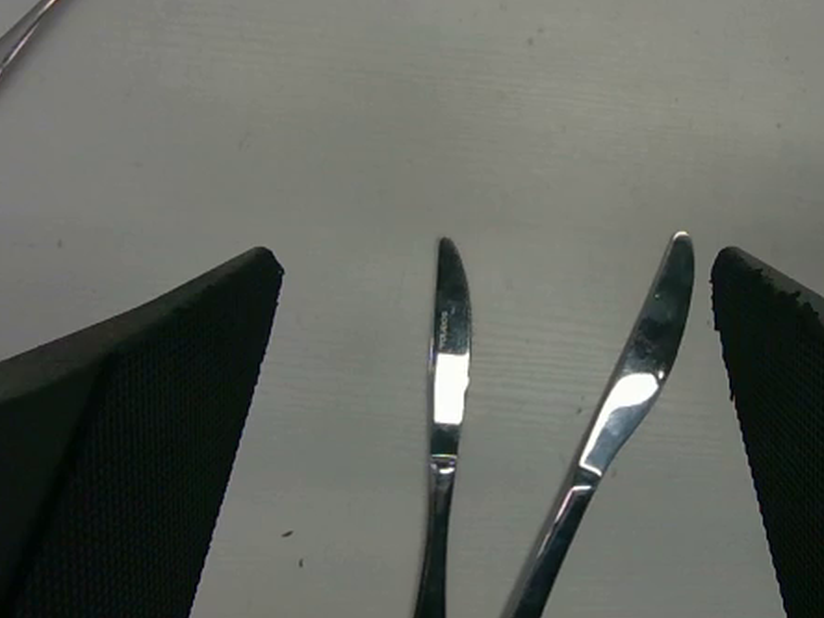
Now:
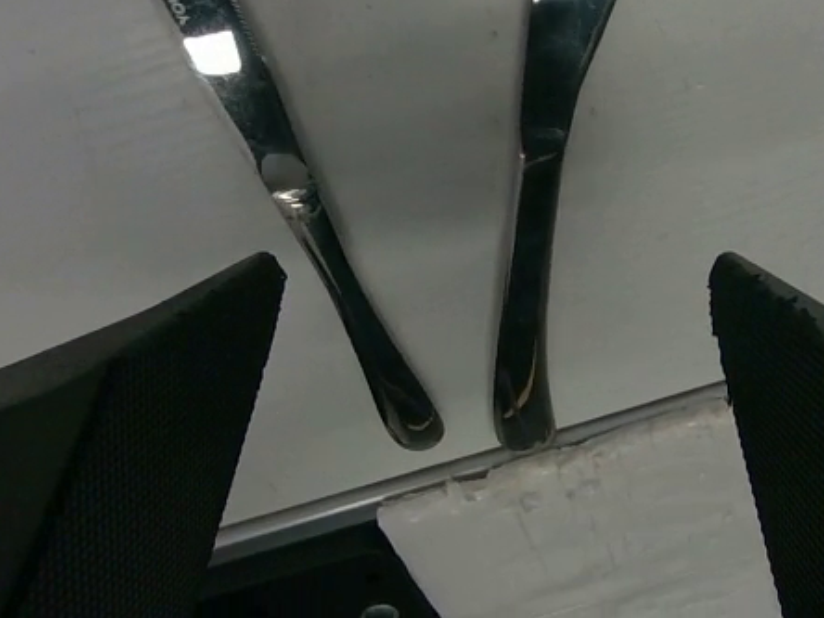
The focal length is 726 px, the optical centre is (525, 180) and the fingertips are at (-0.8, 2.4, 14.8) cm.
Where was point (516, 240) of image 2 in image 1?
[548, 540]
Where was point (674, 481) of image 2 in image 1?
out of view
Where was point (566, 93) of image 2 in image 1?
[608, 454]
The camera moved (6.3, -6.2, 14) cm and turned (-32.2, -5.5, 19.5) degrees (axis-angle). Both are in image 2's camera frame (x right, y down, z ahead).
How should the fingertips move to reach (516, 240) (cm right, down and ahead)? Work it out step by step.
In image 1: (548, 540)
Lens distortion: small
Corrected for the turn = (548, 540) rotated by (32.2, 5.5, -19.5) degrees = (656, 77)
Shift in y = 77 − 240 = -163 px
Pixels from centre = 77 − 180 = -103 px
Depth = (focal length × move down − pixels from centre × move ahead) ÷ shift = (726 × (-6.2) − (-103) × 14) ÷ (-163) = (-4501.2 − (-1442)) ÷ (-163) = -3059.2 ÷ (-163) = 18.8 cm
Right of the camera = (x − centre x) × depth ÷ focal length = (516 − 525) × 18.8 ÷ 726 = -0.2 cm
Down from the camera = (y − centre y) × depth ÷ focal length = (240 − 180) × 18.8 ÷ 726 = 1.6 cm
Offset = (right, down, depth) − fingertips = (-0.2, 1.6, 18.8) − (-0.8, 2.4, 14.8) = (0.6, -0.8, 4.0) cm
If I closed now, would that point be between the fingertips? no
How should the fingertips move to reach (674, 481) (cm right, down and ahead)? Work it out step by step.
In image 1: out of view, so can't triangulate
Depth ≈ 25.2 cm
Right of the camera = (x − centre x) × depth ÷ focal length = (674 − 525) × 25.2 ÷ 726 = 5.2 cm
Down from the camera = (y − centre y) × depth ÷ focal length = (481 − 180) × 25.2 ÷ 726 = 10.4 cm
Offset = (right, down, depth) − fingertips = (5.2, 10.4, 25.2) − (-0.8, 2.4, 14.8) = (6.0, 8.0, 10.4) cm
If I closed now, would that point be between the fingertips? no
